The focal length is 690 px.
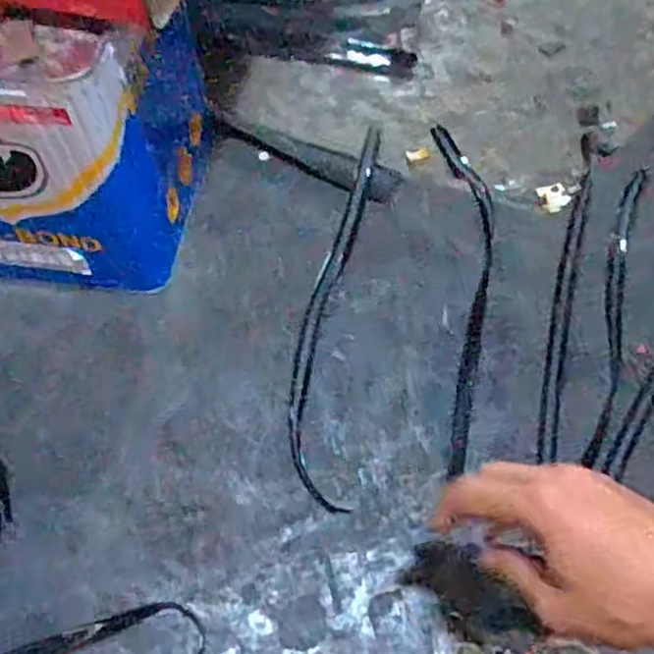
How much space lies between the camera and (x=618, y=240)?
71.4cm

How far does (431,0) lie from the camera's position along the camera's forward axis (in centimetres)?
92.9

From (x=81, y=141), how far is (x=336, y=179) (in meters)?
0.29

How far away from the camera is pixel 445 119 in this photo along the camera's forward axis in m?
0.82

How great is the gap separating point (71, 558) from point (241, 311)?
0.866 feet

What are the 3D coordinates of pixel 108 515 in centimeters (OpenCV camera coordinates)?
(-18.1, 15.6, 57.6)

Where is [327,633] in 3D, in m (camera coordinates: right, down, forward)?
(0.000, 0.235, 0.532)

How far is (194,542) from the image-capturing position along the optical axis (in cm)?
56.5

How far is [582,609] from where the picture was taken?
1.083 feet

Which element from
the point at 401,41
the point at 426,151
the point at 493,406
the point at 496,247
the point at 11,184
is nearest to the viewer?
the point at 11,184

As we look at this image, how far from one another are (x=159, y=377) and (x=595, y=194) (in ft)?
1.63

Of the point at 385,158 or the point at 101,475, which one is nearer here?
the point at 101,475

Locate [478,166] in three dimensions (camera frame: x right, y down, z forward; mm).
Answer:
(172, -182, 788)

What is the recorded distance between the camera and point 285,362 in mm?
647

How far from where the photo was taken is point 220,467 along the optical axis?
60.0cm

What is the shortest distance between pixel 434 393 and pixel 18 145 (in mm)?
400

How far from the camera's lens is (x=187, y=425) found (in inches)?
24.44

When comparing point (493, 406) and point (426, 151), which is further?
point (426, 151)

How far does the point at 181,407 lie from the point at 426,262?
0.28m

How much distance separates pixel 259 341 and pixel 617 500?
38.4 cm

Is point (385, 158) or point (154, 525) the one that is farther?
point (385, 158)

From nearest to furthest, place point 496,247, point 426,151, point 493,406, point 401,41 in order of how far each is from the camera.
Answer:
point 493,406
point 496,247
point 426,151
point 401,41

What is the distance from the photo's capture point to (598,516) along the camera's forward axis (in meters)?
0.34
